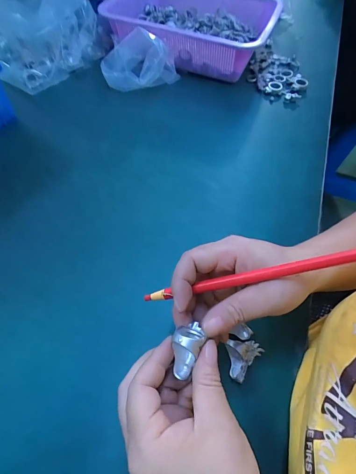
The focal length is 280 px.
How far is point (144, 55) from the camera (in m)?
0.457
